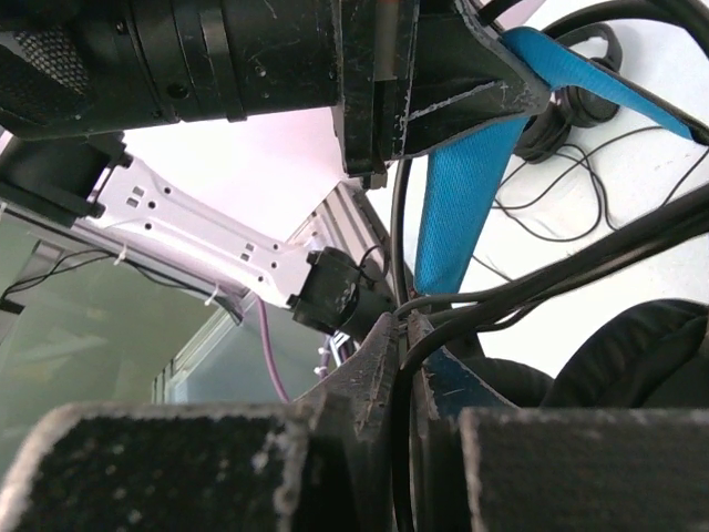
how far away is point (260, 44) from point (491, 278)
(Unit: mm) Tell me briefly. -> The distance is about 413mm.
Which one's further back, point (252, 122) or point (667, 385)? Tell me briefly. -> Looks like point (252, 122).
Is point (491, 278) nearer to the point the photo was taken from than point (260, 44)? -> no
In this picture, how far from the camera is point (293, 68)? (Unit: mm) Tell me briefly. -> Maybe 154mm.
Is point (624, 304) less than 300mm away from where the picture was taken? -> no
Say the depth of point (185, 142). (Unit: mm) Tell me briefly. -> Estimated at 723mm.
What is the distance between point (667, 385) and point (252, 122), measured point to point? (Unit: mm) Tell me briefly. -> Just about 700mm.
